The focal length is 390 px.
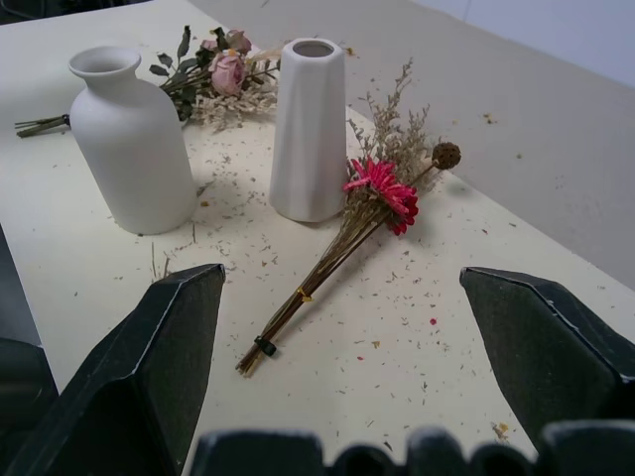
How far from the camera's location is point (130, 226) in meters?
0.335

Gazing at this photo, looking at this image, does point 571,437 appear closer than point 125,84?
Yes

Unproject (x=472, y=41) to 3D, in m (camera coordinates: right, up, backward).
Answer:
(0.295, 0.363, -0.713)

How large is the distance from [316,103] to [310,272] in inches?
5.26

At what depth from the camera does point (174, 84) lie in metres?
0.462

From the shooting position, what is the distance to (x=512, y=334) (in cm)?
8.2

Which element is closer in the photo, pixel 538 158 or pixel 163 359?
pixel 163 359

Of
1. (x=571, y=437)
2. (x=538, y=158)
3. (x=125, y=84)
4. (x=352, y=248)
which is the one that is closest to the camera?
(x=571, y=437)

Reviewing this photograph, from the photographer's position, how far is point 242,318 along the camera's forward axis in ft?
0.961

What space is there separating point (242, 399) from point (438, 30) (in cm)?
75.6

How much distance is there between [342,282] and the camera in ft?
1.053

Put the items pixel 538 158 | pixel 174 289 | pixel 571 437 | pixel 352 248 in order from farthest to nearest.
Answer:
pixel 538 158 → pixel 352 248 → pixel 174 289 → pixel 571 437

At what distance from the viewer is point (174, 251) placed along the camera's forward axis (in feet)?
1.092

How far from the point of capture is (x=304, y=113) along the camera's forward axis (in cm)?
28.5

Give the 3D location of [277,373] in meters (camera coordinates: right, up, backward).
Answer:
(-0.024, -0.093, -0.267)

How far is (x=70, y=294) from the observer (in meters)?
0.297

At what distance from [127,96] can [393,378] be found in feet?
0.873

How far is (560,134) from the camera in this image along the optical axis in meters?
0.505

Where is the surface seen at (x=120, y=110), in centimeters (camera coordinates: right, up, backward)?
(-13.1, 8.6, -26.3)

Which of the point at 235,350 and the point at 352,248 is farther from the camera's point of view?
the point at 352,248

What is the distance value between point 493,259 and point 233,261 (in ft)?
0.754

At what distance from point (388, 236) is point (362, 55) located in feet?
1.331

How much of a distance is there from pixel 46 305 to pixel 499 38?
0.785 meters
